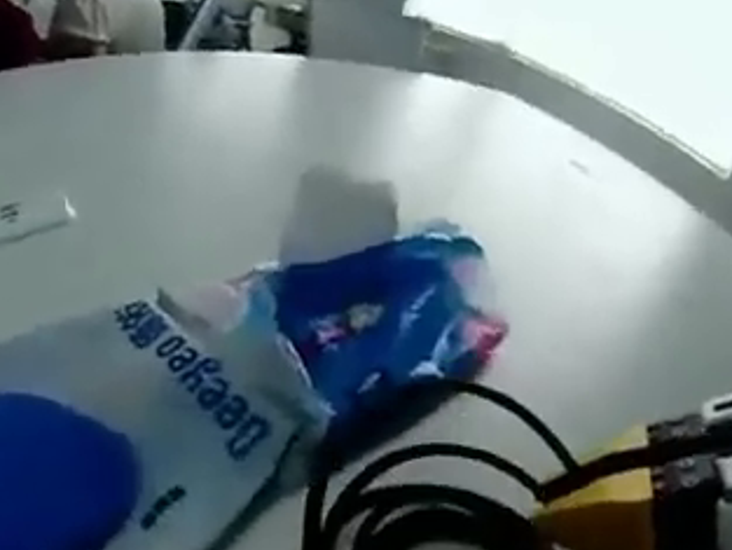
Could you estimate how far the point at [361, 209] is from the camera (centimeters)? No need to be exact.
Its depth is about 35 centimeters.
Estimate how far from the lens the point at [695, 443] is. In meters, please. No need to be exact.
Looks like 0.13 meters.
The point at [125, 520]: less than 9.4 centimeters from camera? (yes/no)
No
